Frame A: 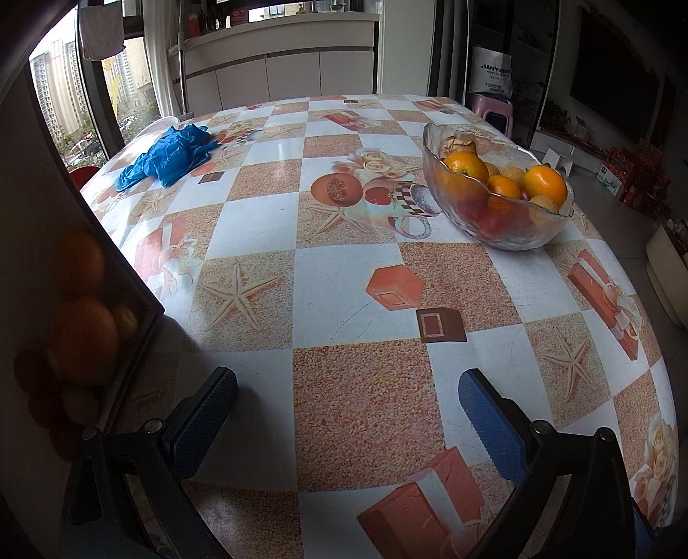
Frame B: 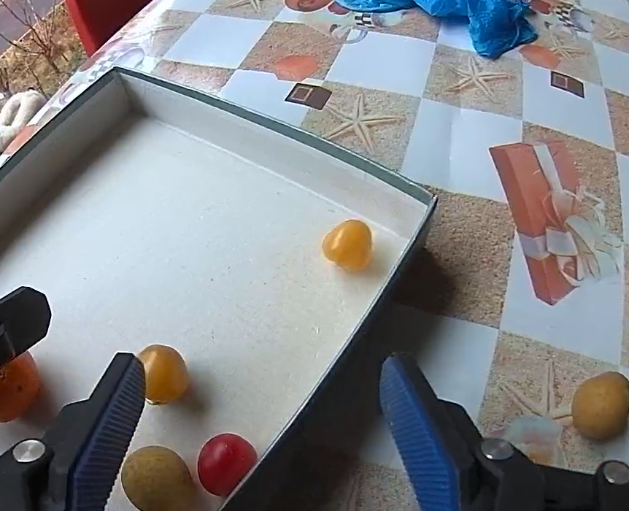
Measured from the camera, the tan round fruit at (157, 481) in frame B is 5.3 inches away.
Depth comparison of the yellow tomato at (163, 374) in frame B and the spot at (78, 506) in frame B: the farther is the yellow tomato at (163, 374) in frame B.
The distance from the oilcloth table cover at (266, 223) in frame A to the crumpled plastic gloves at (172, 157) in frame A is 7.1 inches.
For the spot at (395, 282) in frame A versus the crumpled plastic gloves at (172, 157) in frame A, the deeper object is the crumpled plastic gloves at (172, 157) in frame A.
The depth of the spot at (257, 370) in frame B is 6.9 inches.
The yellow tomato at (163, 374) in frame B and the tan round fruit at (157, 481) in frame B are 1.6 inches apart.
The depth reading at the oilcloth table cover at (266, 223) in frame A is 7.0 inches.
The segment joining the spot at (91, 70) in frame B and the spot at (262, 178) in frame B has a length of 7.4 inches.
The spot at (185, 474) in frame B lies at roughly 5.6 inches from the camera.
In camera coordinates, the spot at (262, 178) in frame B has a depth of 8.9 inches.
